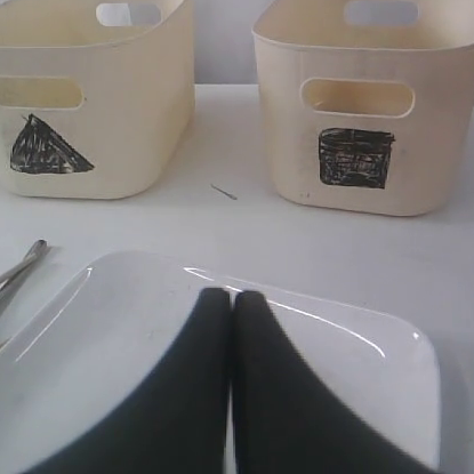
Where do I need to move, side to side and up and down, to be pointing at the large white plate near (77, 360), in inches? Leave out the unit. Positive means right and up.
(-3.4, -5.4)

How far forward along the approach axis does the large white plate sit relative to the gripper's fingertips, in inches? Leave out the unit.
6.6

